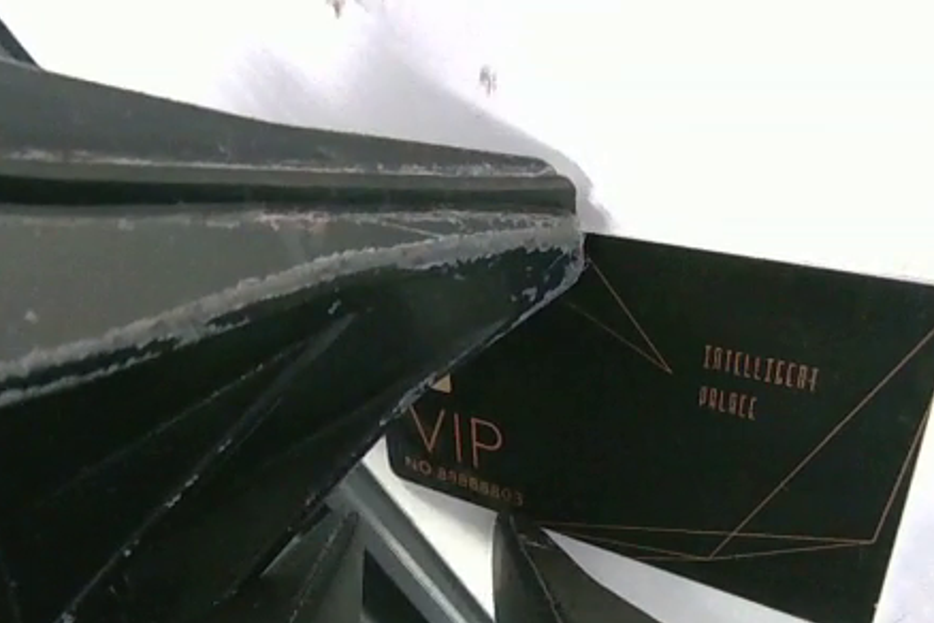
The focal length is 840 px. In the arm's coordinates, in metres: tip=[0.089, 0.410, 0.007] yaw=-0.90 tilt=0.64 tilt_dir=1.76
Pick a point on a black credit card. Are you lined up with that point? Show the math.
Black credit card: pixel (709, 417)
Where the gripper would land if it went straight down: (450, 504)
Error right in the picture ≈ 0.042 m
Error up in the picture ≈ 0.035 m
Picture right, in the arm's axes = (cos(yaw), sin(yaw)) = (cos(-0.90), sin(-0.90)) = (0.622, -0.783)
Picture up, in the arm's axes = (-sin(yaw), cos(yaw)) = (0.783, 0.622)
Move = error right × picture right + error up × picture up = 0.042 × (0.622, -0.783) + 0.035 × (0.783, 0.622) = (0.054, -0.011) m
Target = tip + move = (0.089, 0.410) + (0.054, -0.011) = (0.143, 0.399) m
Distance to move = √(0.054² + (-0.011)²) = 0.055 m
Lined up (within 0.02 m)? 0.055 ≥ 0.02, so no
